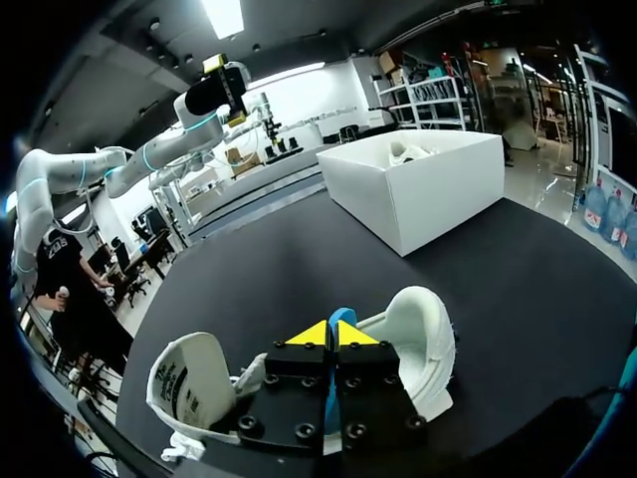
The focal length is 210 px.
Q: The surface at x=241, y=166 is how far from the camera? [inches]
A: 150.2
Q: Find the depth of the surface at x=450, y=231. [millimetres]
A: 323
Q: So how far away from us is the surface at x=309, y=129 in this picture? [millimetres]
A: 3585
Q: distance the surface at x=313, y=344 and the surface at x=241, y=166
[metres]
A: 4.500
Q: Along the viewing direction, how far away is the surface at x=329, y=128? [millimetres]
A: 4086
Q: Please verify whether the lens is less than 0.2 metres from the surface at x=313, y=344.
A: yes
